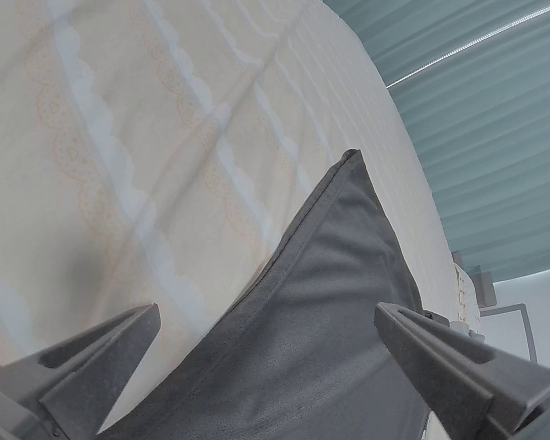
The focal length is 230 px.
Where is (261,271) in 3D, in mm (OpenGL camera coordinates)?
(-9, -35, -158)

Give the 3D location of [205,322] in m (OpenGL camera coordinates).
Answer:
(-0.037, -0.057, -0.122)

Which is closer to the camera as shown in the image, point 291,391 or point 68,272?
point 68,272

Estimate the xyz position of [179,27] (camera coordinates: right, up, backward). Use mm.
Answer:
(-77, 155, -144)

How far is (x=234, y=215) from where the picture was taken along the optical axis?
152 mm

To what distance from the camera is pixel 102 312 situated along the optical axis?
86 mm

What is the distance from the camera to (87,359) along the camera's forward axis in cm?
5.1

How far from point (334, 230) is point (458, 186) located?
66.12 inches

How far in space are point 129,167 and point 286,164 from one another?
0.13m

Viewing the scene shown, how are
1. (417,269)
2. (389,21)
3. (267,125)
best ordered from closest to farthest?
(267,125), (417,269), (389,21)

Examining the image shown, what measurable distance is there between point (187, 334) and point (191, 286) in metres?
0.03

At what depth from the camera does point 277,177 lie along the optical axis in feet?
0.63

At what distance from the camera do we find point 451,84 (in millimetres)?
1096

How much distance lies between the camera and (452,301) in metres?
0.88

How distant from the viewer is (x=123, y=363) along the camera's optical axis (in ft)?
0.22

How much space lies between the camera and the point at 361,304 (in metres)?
0.24

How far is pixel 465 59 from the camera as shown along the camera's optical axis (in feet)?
3.19

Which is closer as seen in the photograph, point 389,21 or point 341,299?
point 341,299

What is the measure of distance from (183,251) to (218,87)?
125mm

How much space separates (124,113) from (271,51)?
0.21 m

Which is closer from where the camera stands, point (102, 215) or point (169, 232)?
point (102, 215)

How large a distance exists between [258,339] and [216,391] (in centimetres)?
4.0

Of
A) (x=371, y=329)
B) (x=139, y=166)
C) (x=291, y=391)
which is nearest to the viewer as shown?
(x=139, y=166)
